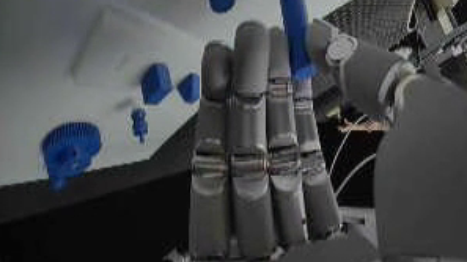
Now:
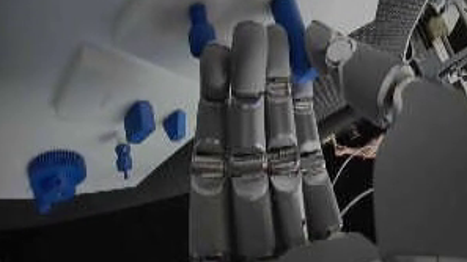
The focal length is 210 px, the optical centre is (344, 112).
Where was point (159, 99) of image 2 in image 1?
[175, 61]
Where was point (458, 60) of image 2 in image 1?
[462, 32]
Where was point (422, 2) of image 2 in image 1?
out of view
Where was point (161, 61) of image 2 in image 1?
[177, 23]
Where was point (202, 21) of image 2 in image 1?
out of view
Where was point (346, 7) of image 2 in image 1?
out of view
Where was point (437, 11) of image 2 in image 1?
out of view
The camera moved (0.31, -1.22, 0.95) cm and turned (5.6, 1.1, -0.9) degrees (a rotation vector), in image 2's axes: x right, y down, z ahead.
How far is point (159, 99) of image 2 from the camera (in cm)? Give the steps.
In image 1: (175, 61)
Lens distortion: too large to triangulate
Depth by eye ≈ 11.8 cm
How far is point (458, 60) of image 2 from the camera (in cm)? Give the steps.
In image 1: (462, 32)
Lens distortion: too large to triangulate
Depth by eye ≈ 113.6 cm
